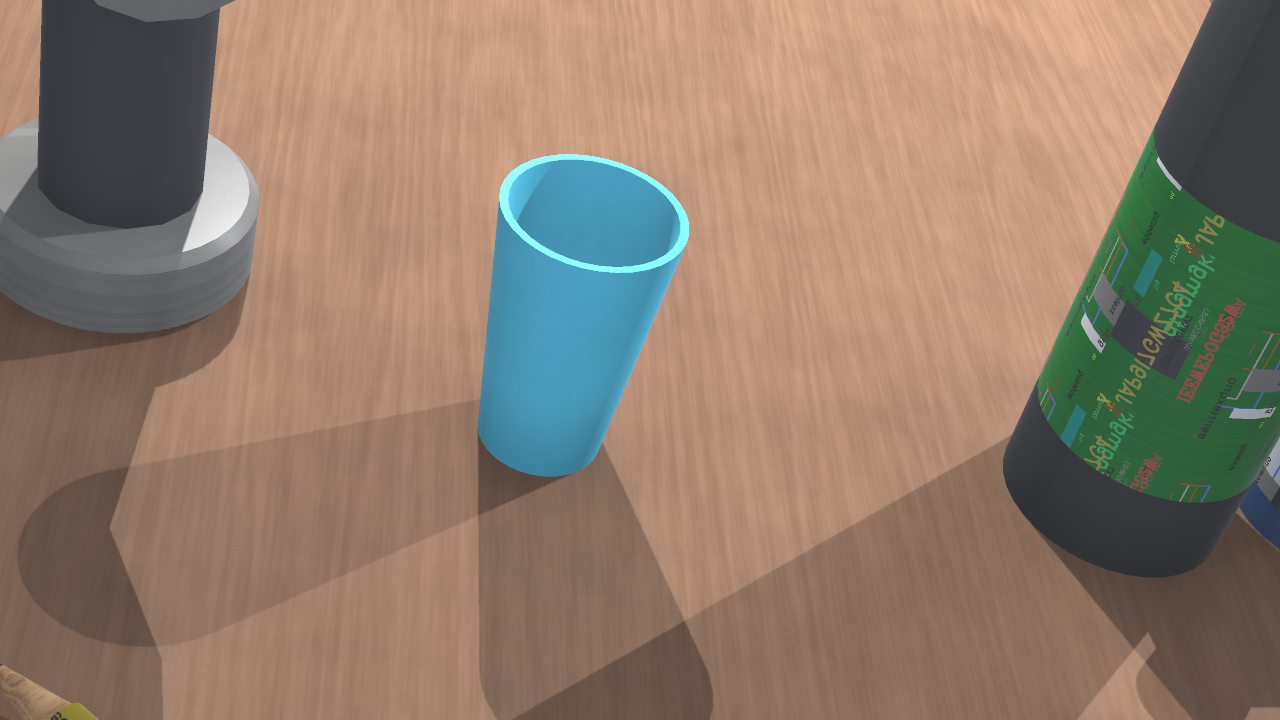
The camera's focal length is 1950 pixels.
the cup at (571, 307) depth value (cm) = 64.2
camera depth of the surface at (889, 65) (cm) = 98.4
farther from viewpoint the surface at (103, 329) vs the surface at (910, 340) = surface at (910, 340)
depth to the surface at (484, 273) (cm) = 78.4
